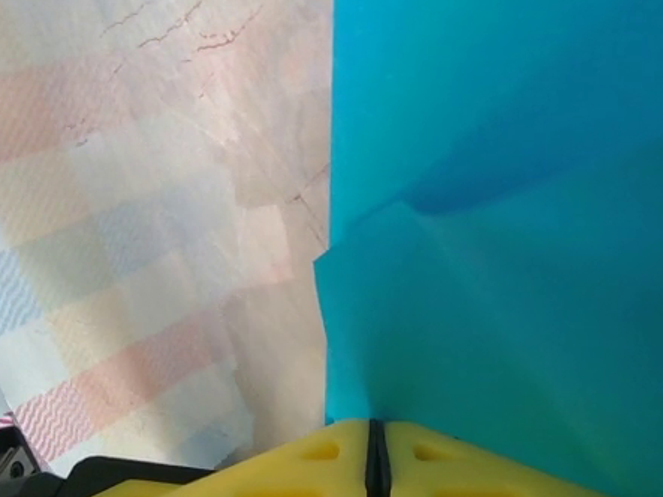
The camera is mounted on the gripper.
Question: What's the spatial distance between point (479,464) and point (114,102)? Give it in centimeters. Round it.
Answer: 9

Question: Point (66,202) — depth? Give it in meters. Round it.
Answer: 0.17

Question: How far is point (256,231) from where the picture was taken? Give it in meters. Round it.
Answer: 0.10

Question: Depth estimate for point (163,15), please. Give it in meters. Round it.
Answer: 0.09

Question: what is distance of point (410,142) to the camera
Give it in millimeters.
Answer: 62

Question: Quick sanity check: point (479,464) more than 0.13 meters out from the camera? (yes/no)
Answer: No.

